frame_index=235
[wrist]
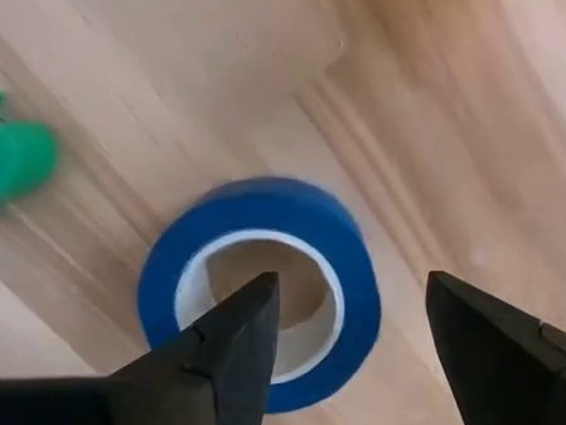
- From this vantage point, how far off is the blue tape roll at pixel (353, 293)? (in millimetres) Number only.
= 102
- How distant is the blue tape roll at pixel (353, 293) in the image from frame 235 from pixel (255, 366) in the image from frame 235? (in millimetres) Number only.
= 33
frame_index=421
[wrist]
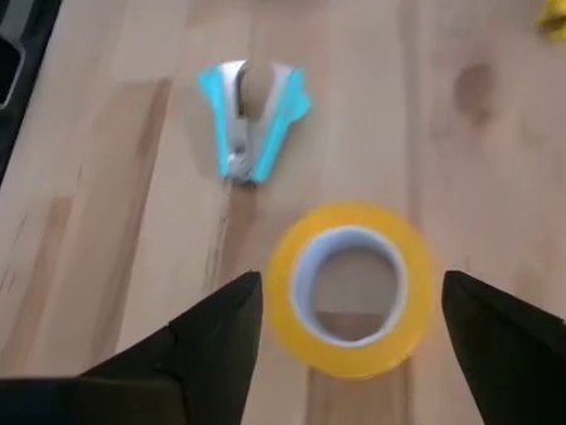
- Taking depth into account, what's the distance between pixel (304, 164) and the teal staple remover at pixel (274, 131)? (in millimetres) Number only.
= 21
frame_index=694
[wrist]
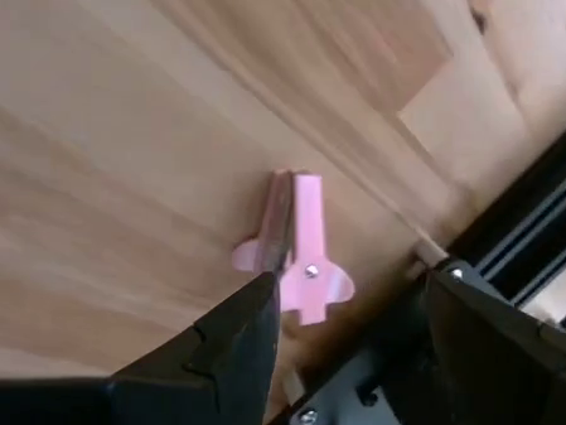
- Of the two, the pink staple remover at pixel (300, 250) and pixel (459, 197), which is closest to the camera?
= pink staple remover at pixel (300, 250)
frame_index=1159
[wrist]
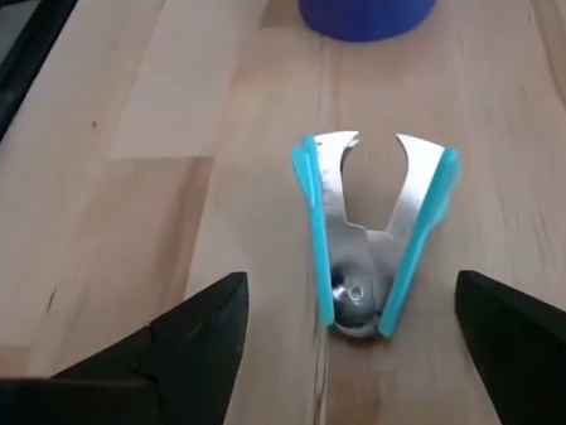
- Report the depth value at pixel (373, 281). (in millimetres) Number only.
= 106
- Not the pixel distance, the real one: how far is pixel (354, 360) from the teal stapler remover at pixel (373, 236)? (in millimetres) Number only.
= 34
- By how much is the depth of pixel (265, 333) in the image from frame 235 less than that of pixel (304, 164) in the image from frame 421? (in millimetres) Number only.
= 104
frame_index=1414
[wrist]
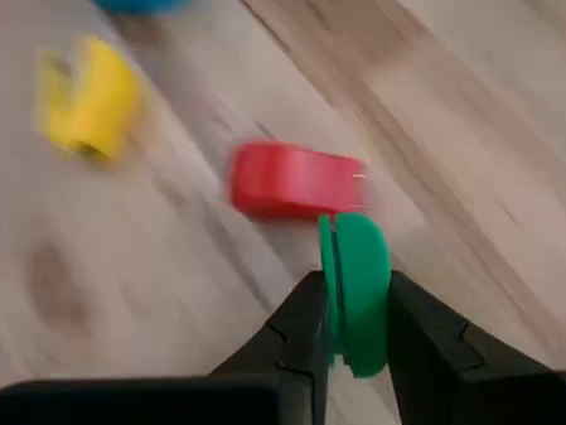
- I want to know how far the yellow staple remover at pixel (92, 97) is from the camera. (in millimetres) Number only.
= 138
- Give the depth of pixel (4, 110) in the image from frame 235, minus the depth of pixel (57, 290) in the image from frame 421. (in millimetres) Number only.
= -88
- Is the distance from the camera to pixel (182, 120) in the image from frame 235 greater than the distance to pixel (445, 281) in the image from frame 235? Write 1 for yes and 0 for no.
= 1
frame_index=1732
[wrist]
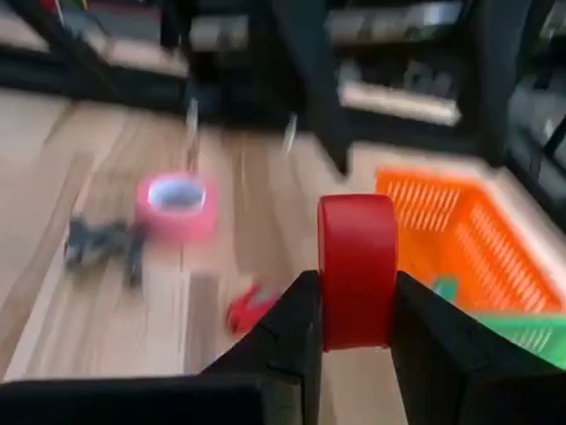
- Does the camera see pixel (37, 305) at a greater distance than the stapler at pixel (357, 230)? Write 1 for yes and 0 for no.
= 1
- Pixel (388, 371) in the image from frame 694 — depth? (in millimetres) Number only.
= 199
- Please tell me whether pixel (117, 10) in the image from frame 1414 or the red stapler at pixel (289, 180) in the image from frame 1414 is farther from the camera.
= pixel (117, 10) in the image from frame 1414
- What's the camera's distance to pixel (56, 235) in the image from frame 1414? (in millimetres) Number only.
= 149
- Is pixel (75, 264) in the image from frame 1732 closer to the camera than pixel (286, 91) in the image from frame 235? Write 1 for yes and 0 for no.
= 0
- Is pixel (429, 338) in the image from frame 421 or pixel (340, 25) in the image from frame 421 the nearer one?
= pixel (429, 338) in the image from frame 421
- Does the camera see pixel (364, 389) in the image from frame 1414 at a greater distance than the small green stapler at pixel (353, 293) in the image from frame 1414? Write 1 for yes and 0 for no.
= 1
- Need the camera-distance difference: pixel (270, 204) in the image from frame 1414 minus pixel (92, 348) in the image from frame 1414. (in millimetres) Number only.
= -23
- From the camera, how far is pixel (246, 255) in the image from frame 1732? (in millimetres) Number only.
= 322
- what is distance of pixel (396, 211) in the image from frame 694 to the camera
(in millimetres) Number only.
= 199
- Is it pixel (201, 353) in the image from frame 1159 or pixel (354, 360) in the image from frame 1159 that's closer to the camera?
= pixel (201, 353) in the image from frame 1159
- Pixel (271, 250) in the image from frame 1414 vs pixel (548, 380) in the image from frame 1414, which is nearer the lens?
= pixel (548, 380) in the image from frame 1414
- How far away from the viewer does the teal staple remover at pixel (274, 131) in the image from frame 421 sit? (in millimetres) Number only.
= 189
